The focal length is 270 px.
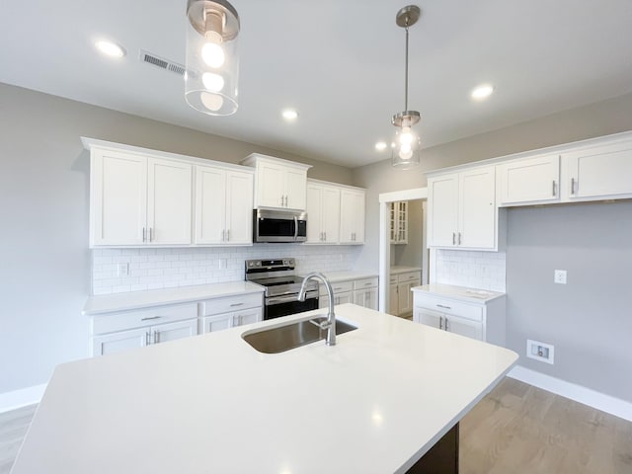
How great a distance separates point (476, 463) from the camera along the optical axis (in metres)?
1.81

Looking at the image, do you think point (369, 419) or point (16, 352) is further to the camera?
point (16, 352)

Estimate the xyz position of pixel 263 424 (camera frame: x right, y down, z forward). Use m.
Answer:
(-0.17, 0.60, 0.86)

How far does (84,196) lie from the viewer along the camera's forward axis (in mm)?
2580

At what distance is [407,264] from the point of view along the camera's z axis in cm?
564

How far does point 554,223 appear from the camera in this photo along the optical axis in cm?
266

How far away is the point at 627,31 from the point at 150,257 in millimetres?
4119

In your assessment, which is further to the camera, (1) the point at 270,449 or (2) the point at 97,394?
(2) the point at 97,394

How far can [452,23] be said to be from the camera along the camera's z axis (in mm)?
1562

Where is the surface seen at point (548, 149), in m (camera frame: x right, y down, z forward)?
(2.10, -0.79, 2.42)

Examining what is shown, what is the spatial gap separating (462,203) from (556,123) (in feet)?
3.59

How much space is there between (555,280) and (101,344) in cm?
417

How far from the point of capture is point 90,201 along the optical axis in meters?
2.42

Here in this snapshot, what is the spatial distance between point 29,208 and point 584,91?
486 cm

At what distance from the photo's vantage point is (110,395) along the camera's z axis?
999mm

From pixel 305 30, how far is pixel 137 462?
2130 millimetres

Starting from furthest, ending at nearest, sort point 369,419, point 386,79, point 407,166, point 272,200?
point 272,200 > point 386,79 > point 407,166 > point 369,419

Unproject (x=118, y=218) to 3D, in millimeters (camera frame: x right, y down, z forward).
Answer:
(-1817, -168, 2461)

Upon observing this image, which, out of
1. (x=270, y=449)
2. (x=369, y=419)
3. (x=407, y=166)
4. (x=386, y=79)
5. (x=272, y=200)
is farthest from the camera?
(x=272, y=200)

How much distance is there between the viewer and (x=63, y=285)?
2.50m

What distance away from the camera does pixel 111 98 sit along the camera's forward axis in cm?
247

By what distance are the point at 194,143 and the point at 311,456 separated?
332cm
